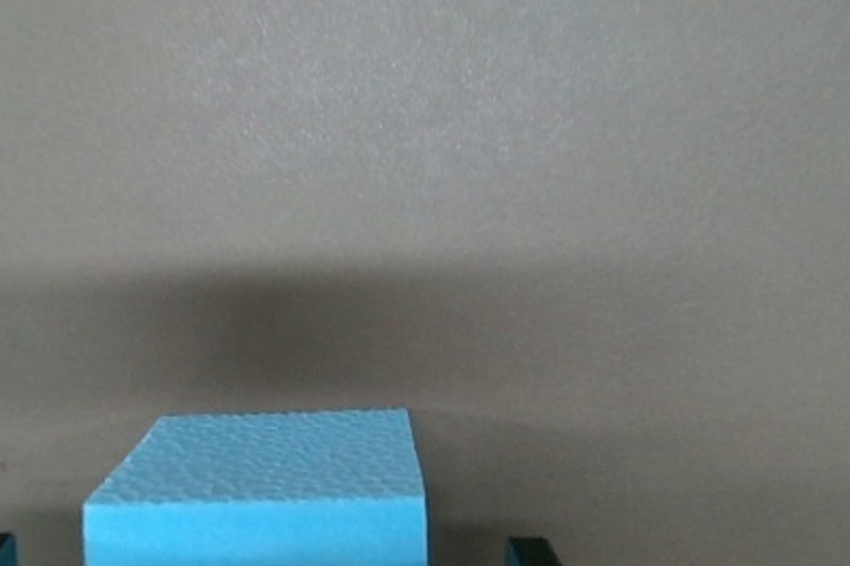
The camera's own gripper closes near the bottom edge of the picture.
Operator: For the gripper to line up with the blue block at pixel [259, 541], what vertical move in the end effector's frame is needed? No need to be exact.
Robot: Roughly 2 centimetres up.
